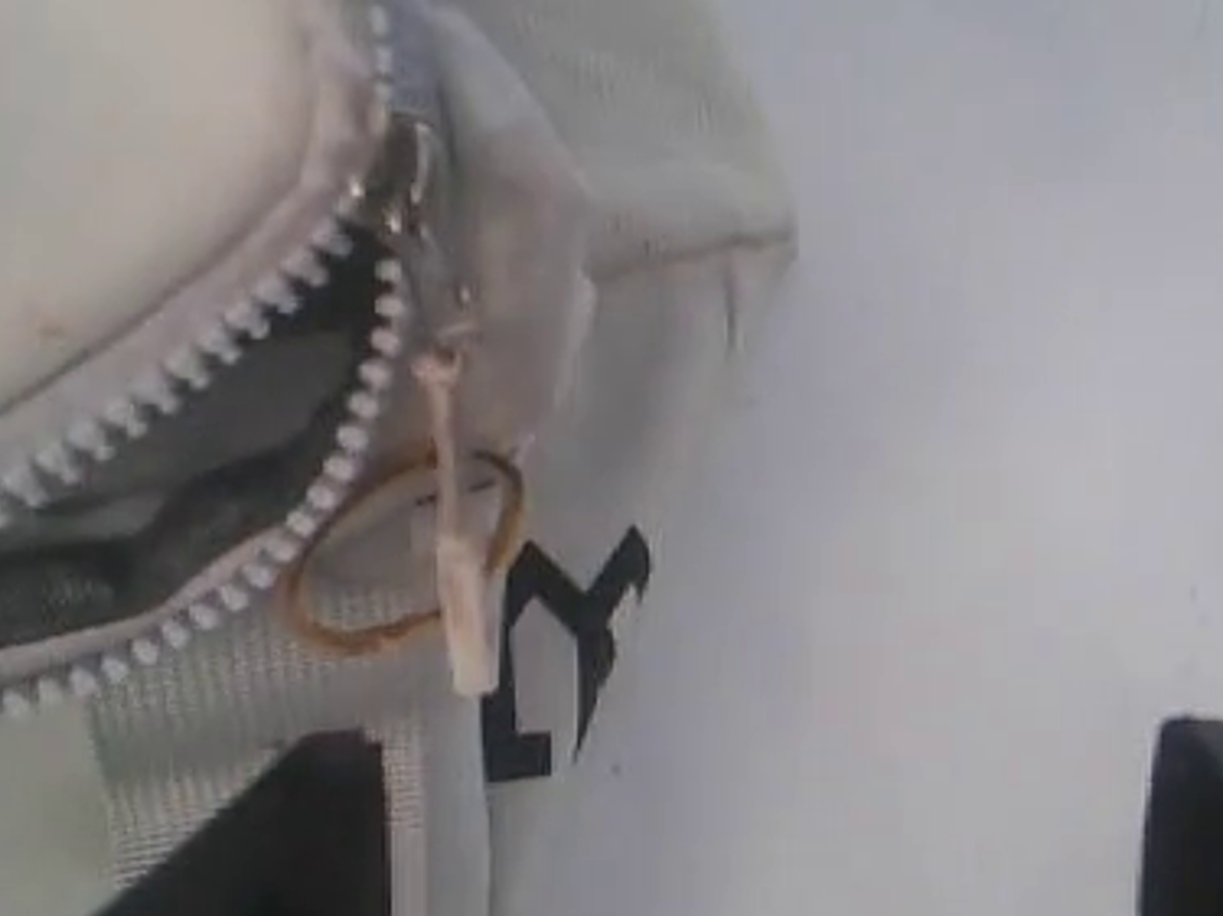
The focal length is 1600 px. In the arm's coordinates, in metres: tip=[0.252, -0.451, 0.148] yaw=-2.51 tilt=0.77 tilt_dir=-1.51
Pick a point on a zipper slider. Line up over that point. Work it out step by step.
Zipper slider: at (399, 177)
Spot straight below the gripper: (315, 834)
Offset right in the image ≈ -0.022 m (measured in the arm's xy plane; from this camera angle, the point appears right of the landing spot)
Offset up in the image ≈ 0.060 m
Image right, in the arm's axes = (cos(yaw), sin(yaw)) = (cos(-2.51), sin(-2.51)) = (-0.807, -0.590)
Image up, in the arm's axes = (-sin(yaw), cos(yaw)) = (0.590, -0.807)
Move = offset right × image right + offset up × image up = -0.022 × (-0.807, -0.590) + 0.060 × (0.590, -0.807) = (0.053, -0.035) m
Goal = tip + move = (0.252, -0.451) + (0.053, -0.035) = (0.305, -0.486) m
Length of the move = √(0.053² + (-0.035)²) = 0.064 m
Lined up to begin with (within 0.02 m)? 0.064 ≥ 0.02, so no
